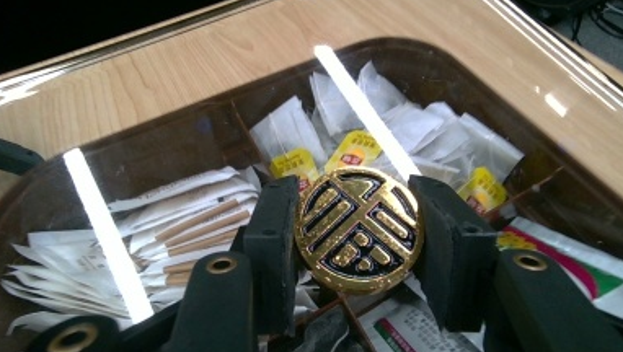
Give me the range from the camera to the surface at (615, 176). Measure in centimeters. 23.0 centimeters
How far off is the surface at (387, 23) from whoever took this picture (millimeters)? 336 millimeters
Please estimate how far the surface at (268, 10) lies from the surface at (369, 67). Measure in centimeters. 18.0 centimeters
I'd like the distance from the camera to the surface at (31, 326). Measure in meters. 0.146 meters
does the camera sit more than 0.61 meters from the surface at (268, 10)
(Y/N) N
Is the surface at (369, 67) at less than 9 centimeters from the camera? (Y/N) N
